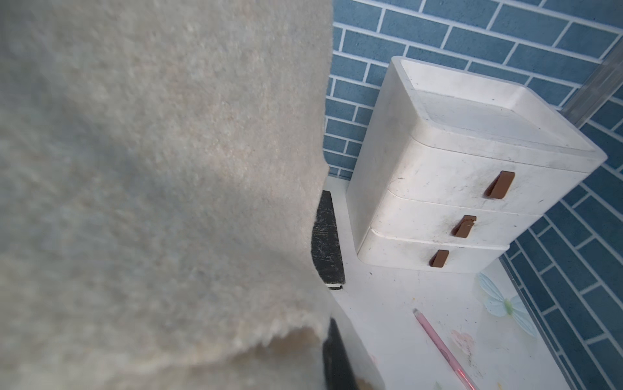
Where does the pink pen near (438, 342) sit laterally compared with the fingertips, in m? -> 0.191 right
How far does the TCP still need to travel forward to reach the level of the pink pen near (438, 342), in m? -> 0.154
